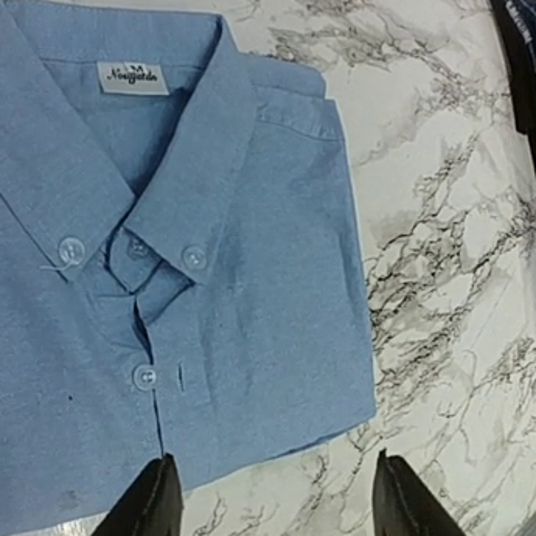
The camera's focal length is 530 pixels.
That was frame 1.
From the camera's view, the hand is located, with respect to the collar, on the right.
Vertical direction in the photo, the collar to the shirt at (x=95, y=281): down.
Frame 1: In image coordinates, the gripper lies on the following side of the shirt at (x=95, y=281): right.
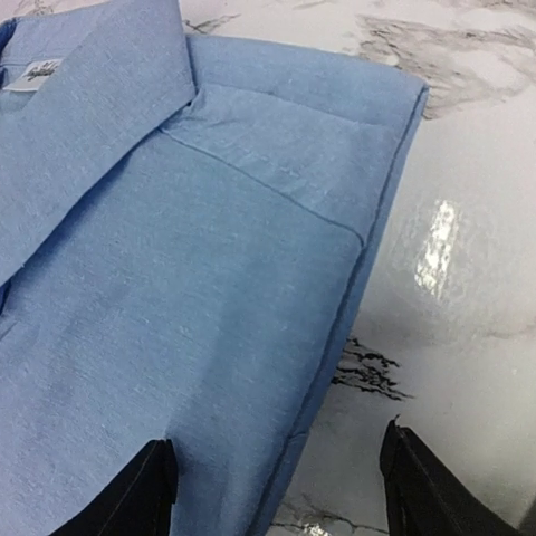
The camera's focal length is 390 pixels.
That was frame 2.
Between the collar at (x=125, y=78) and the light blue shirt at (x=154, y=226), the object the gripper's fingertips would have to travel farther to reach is the collar.
